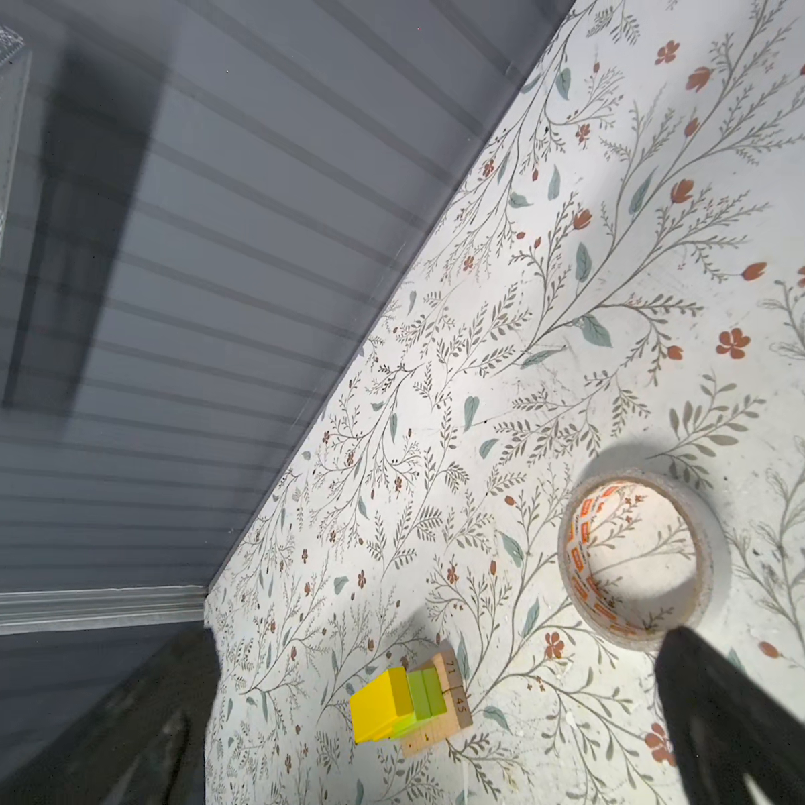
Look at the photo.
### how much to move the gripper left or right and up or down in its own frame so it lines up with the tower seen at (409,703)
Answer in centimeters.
Left 2cm, down 25cm.

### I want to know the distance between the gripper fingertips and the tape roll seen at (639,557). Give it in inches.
9in.

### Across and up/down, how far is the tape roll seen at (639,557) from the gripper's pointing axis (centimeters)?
Right 12cm, down 12cm.

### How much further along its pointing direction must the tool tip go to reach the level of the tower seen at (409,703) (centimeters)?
14cm.

